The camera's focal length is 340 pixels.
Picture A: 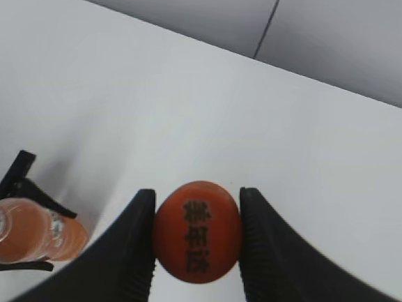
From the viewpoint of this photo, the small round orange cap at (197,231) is 0.098 m away.
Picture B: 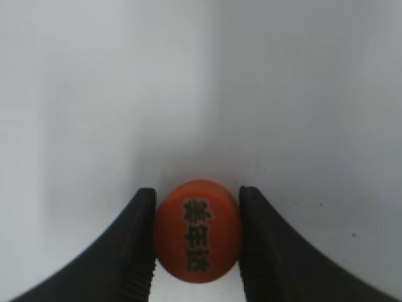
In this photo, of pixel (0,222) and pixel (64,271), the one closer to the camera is pixel (64,271).
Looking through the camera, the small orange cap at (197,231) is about 0.090 m away.
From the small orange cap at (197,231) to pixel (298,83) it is 0.054 m.
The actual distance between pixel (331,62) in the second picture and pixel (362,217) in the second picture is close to 0.049 m.
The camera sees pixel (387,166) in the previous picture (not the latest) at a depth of 0.563 m.
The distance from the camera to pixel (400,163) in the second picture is 0.105 m.
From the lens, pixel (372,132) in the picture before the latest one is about 0.583 m away.
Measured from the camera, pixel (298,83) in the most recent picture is 0.104 m away.
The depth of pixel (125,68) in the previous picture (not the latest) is 0.589 m.
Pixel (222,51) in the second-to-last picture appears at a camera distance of 0.616 m.
